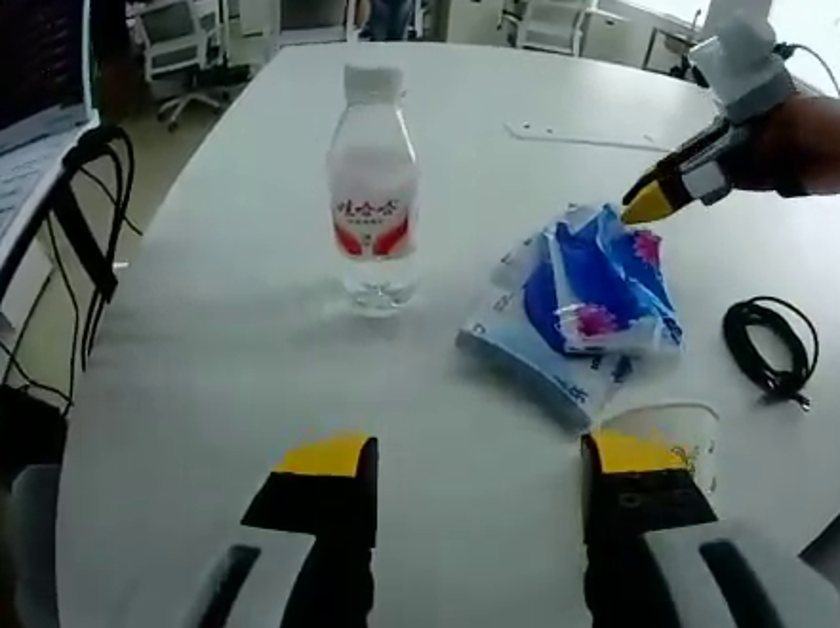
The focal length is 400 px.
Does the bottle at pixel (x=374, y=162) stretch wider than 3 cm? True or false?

True

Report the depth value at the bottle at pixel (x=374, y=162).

The bottle at pixel (x=374, y=162) sits about 20.0 cm away.

